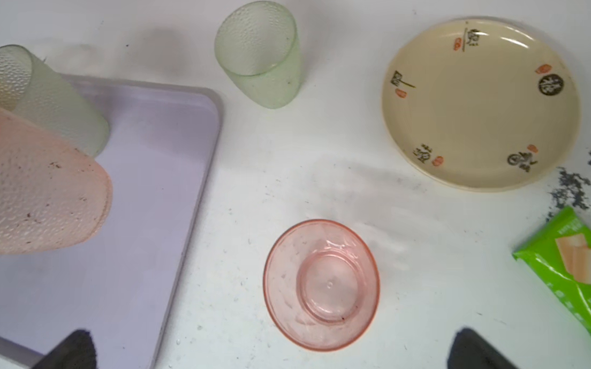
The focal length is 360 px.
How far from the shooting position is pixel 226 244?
1.101ft

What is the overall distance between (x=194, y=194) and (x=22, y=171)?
0.610ft

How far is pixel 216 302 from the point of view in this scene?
324 millimetres

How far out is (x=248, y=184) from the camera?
1.137ft

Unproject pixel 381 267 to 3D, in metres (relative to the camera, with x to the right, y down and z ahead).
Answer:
(0.069, 0.060, 0.307)

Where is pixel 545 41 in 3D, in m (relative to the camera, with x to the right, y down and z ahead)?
(0.224, -0.122, 0.327)

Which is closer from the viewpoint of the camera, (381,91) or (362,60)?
(381,91)

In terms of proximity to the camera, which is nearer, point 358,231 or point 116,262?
point 358,231

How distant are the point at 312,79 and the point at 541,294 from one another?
0.249 m

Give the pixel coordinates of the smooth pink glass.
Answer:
(322, 284)

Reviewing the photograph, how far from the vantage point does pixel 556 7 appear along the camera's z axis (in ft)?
1.092

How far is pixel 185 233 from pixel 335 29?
0.248 m

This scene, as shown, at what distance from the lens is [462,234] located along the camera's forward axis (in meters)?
0.301

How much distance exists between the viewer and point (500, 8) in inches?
13.51

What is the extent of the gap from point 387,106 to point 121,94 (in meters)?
0.296

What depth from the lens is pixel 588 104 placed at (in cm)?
30.7

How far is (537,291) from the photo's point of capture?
0.927 ft

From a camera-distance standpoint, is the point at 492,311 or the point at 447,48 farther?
the point at 447,48
